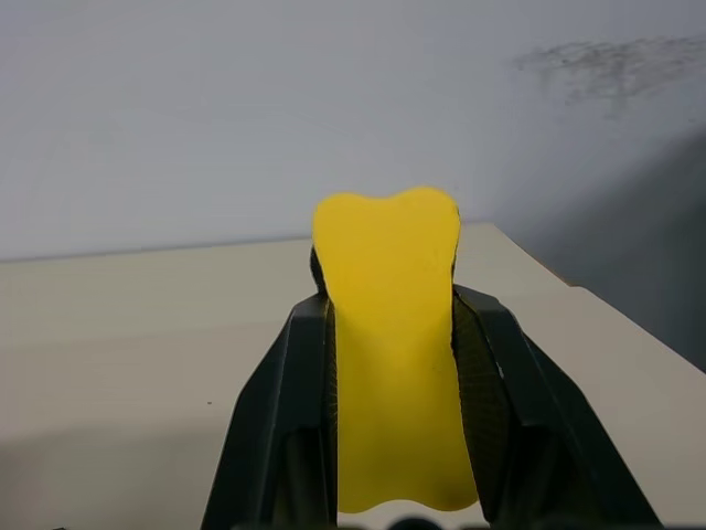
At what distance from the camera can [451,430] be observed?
0.088 meters

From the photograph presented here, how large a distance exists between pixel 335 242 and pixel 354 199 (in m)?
0.011

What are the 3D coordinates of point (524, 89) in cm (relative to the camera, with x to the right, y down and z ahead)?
(21.8, -21.4, 53.0)

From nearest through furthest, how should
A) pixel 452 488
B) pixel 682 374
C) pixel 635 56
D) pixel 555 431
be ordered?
pixel 555 431 → pixel 452 488 → pixel 682 374 → pixel 635 56

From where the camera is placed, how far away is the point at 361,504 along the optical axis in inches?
3.50

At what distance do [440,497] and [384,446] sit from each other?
0.050 feet

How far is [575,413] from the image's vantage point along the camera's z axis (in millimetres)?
63

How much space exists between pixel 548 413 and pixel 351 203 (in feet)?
0.192

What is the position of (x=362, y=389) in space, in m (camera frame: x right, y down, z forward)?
(0.003, 0.026, 0.090)

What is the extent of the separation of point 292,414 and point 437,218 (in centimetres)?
5.6

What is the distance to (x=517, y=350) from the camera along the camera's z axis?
71mm

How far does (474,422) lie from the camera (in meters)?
0.078

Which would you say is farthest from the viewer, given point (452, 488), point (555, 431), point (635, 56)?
point (635, 56)

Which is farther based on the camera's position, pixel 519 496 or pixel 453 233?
pixel 453 233

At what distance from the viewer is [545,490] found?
6.3cm

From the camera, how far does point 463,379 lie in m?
0.086

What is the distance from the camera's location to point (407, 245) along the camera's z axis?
0.316 ft

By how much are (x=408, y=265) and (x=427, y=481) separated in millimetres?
45

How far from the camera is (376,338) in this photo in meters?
0.092

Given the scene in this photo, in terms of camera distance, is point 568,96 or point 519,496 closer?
point 519,496

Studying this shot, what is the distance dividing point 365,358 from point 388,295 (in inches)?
0.56

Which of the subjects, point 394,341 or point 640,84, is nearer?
point 394,341

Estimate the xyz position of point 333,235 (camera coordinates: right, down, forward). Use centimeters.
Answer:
(-0.3, -0.6, 9.7)
